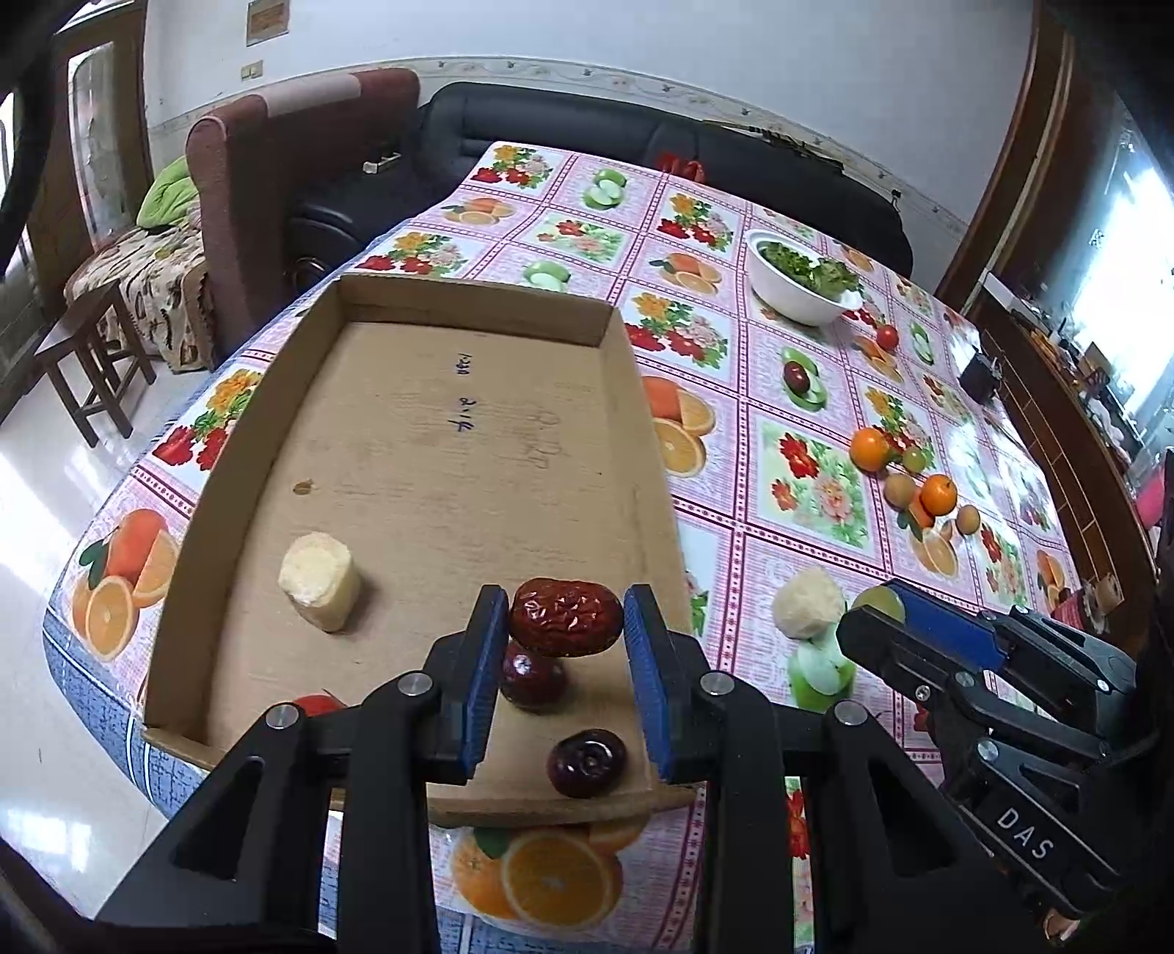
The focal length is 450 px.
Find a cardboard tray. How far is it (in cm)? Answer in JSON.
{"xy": [552, 485], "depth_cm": 23.8}
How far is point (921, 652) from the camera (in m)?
0.094
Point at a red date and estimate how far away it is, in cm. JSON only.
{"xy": [556, 617], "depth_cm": 11.4}
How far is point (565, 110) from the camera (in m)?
1.146
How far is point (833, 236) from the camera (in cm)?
119.0
